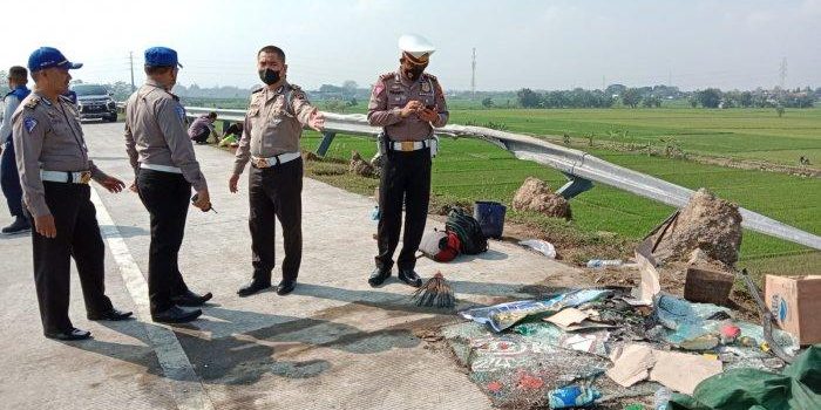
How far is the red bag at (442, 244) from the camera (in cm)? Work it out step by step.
Edges: (419, 246), (461, 246)
Actual size ≈ 38.7 cm
Apparent size = 461 - 419 = 42 px
Focal length ≈ 670 px
Distance = focal length · actual size / apparent size = 670 · 38.7 / 42 = 617.4 cm
